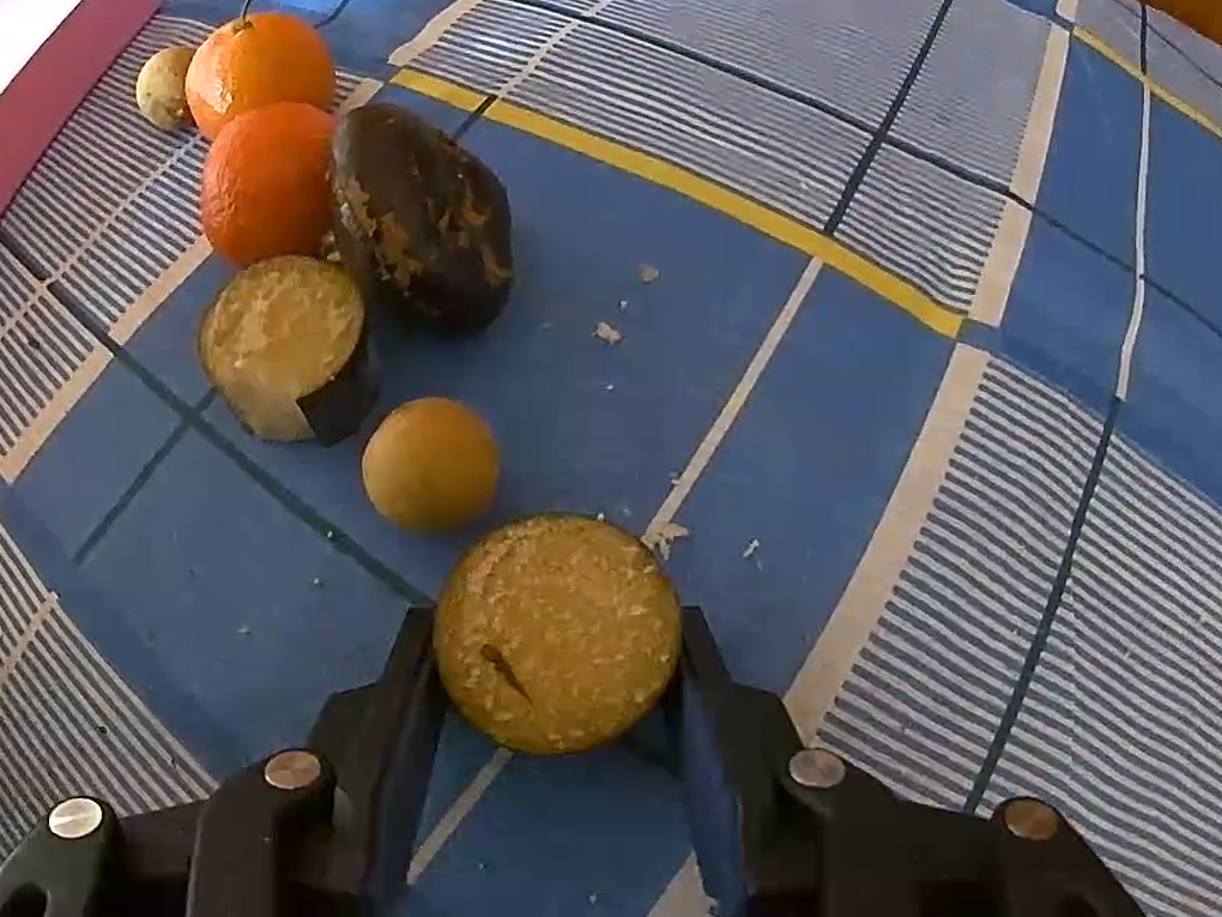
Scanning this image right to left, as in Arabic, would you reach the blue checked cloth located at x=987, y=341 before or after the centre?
Before.
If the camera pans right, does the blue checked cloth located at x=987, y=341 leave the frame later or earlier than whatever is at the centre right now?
Later.
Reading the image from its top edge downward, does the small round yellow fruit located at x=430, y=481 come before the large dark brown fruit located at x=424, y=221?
No.
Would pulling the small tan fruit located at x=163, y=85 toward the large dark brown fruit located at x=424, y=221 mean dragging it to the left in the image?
No.
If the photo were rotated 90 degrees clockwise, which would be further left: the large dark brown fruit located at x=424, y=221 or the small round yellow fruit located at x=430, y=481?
The small round yellow fruit.
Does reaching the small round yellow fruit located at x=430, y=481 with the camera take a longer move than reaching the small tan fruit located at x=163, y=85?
No.
